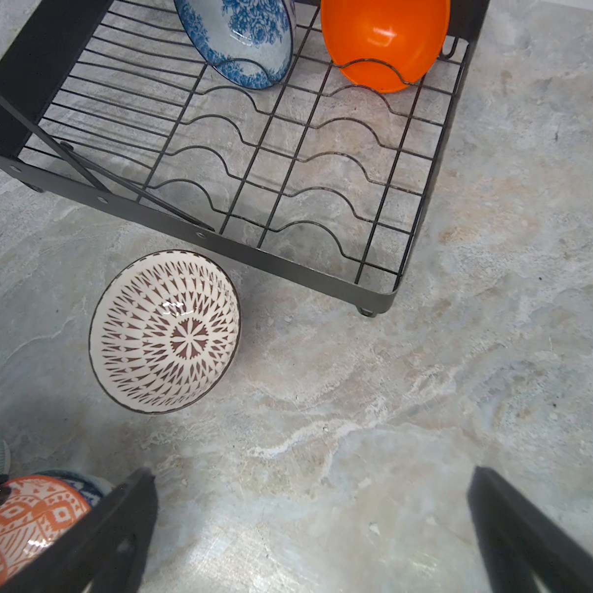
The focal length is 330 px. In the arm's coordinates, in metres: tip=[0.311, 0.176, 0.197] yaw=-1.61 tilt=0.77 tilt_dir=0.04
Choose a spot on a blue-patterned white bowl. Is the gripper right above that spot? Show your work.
Blue-patterned white bowl: at (238, 31)
Going straight down, the gripper lands at: (328, 434)
Offset right in the image: about -0.082 m
Offset up in the image: about 0.366 m
Image right, in the arm's axes = (cos(yaw), sin(yaw)) = (cos(-1.61), sin(-1.61)) = (-0.039, -0.999)
Image up, in the arm's axes = (-sin(yaw), cos(yaw)) = (0.999, -0.039)
Move = offset right * image right + offset up * image up = -0.082 * (-0.039, -0.999) + 0.366 * (0.999, -0.039) = (0.369, 0.068) m
Goal = tip + move = (0.311, 0.176) + (0.369, 0.068) = (0.680, 0.244) m
Length of the move = sqrt(0.369^2 + 0.068^2) = 0.375 m
Lined up (within 0.02 m)? 0.375 >= 0.02, so no
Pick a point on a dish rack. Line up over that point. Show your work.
Dish rack: at (287, 176)
Going straight down, the gripper lands at: (328, 434)
Offset right in the image: about -0.035 m
Offset up in the image: about 0.221 m
Image right, in the arm's axes = (cos(yaw), sin(yaw)) = (cos(-1.61), sin(-1.61)) = (-0.039, -0.999)
Image up, in the arm's axes = (-sin(yaw), cos(yaw)) = (0.999, -0.039)
Move = offset right * image right + offset up * image up = -0.035 * (-0.039, -0.999) + 0.221 * (0.999, -0.039) = (0.222, 0.026) m
Goal = tip + move = (0.311, 0.176) + (0.222, 0.026) = (0.533, 0.202) m
Length of the move = sqrt(0.222^2 + 0.026^2) = 0.224 m
Already lined up (within 0.02 m)? 0.224 >= 0.02, so no
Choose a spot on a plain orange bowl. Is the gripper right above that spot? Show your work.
Plain orange bowl: at (396, 31)
Going straight down, the gripper lands at: (328, 434)
Offset right in the image: about 0.072 m
Offset up in the image: about 0.326 m
Image right, in the arm's axes = (cos(yaw), sin(yaw)) = (cos(-1.61), sin(-1.61)) = (-0.039, -0.999)
Image up, in the arm's axes = (-sin(yaw), cos(yaw)) = (0.999, -0.039)
Move = offset right * image right + offset up * image up = 0.072 * (-0.039, -0.999) + 0.326 * (0.999, -0.039) = (0.323, -0.085) m
Goal = tip + move = (0.311, 0.176) + (0.323, -0.085) = (0.634, 0.091) m
Length of the move = sqrt(0.323^2 + (-0.085)^2) = 0.334 m
Lined up (within 0.02 m)? 0.334 >= 0.02, so no
